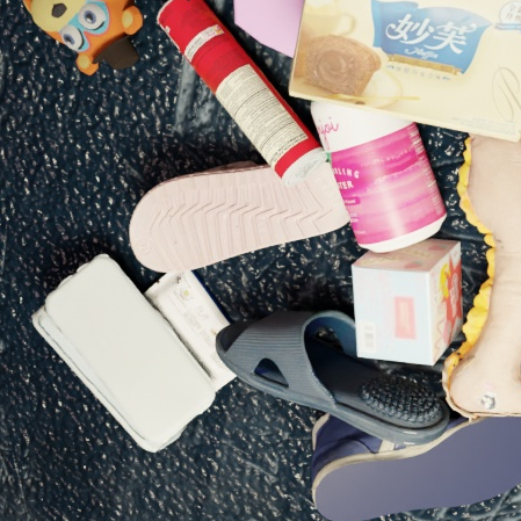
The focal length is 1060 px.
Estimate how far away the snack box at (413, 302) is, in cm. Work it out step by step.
Opposite edges: (429, 239), (429, 365)
Physical size across the view ~ 12.0 cm
Apparent size = 365 - 239 = 126 px
Distance from the camera = focal length * physical size / apparent size = 1060 * 12.0 / 126 = 101.0 cm
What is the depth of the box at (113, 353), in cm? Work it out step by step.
Opposite edges: (62, 282), (188, 425)
Physical size across the view ~ 21.2 cm
Apparent size = sqrt((188 - 62)**2 + (425 - 282)**2) = 191 px
Distance from the camera = focal length * physical size / apparent size = 1060 * 21.2 / 191 = 117.7 cm
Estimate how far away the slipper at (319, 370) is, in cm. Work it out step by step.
Opposite edges: (217, 333), (447, 426)
Physical size across the view ~ 24.3 cm
Apparent size = sqrt((447 - 217)**2 + (426 - 333)**2) = 248 px
Distance from the camera = focal length * physical size / apparent size = 1060 * 24.3 / 248 = 103.9 cm
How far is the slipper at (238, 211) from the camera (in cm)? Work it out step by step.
Opposite edges: (129, 241), (337, 184)
Physical size across the view ~ 21.9 cm
Apparent size = sqrt((337 - 129)**2 + (241 - 184)**2) = 216 px
Distance from the camera = focal length * physical size / apparent size = 1060 * 21.9 / 216 = 107.5 cm
